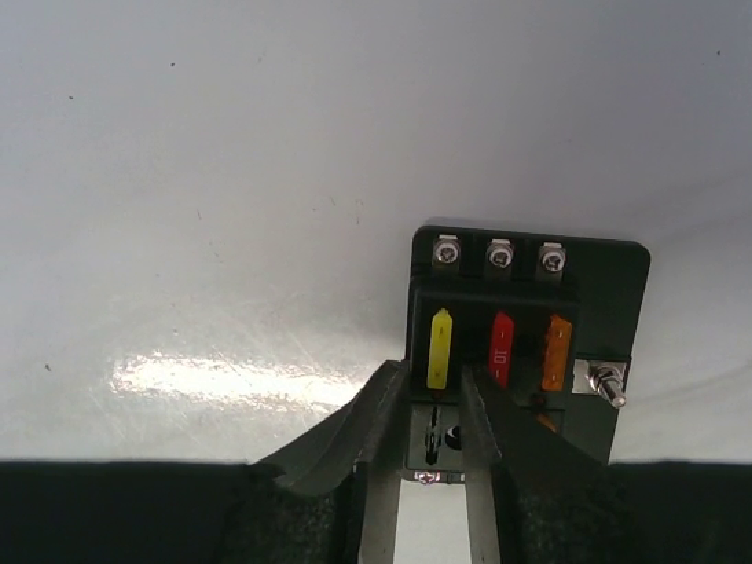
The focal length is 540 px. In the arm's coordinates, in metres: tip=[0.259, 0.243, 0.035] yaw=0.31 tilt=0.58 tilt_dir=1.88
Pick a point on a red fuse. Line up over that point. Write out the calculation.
Red fuse: at (502, 329)
Spot straight below the gripper: (423, 373)
Error right in the picture ~ 0.021 m
Error up in the picture ~ 0.013 m
Picture right, in the arm's axes = (cos(yaw), sin(yaw)) = (cos(0.31), sin(0.31)) = (0.952, 0.305)
Picture up, in the arm's axes = (-sin(yaw), cos(yaw)) = (-0.305, 0.952)
Move = error right * picture right + error up * picture up = 0.021 * (0.952, 0.305) + 0.013 * (-0.305, 0.952) = (0.016, 0.019) m
Target = tip + move = (0.259, 0.243) + (0.016, 0.019) = (0.275, 0.262) m
Distance to move = sqrt(0.016**2 + 0.019**2) = 0.025 m
Already lined up (within 0.02 m)? 0.025 >= 0.02, so no
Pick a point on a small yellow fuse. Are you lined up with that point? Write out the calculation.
Small yellow fuse: at (441, 325)
Spot straight below the gripper: (423, 373)
Error right in the picture ~ 0.006 m
Error up in the picture ~ 0.015 m
Picture right, in the arm's axes = (cos(yaw), sin(yaw)) = (cos(0.31), sin(0.31)) = (0.952, 0.305)
Picture up, in the arm's axes = (-sin(yaw), cos(yaw)) = (-0.305, 0.952)
Move = error right * picture right + error up * picture up = 0.006 * (0.952, 0.305) + 0.015 * (-0.305, 0.952) = (0.001, 0.016) m
Target = tip + move = (0.259, 0.243) + (0.001, 0.016) = (0.260, 0.259) m
Distance to move = sqrt(0.001**2 + 0.016**2) = 0.016 m
Lined up (within 0.02 m)? 0.016 < 0.02, so yes
